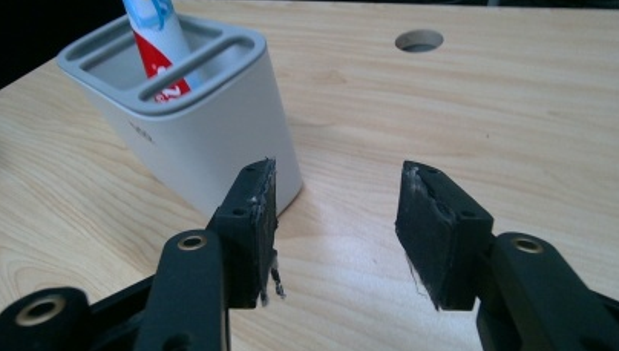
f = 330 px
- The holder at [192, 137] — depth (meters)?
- 0.158 m
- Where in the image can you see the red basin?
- I don't see a red basin.
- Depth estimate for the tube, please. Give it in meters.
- 0.188 m
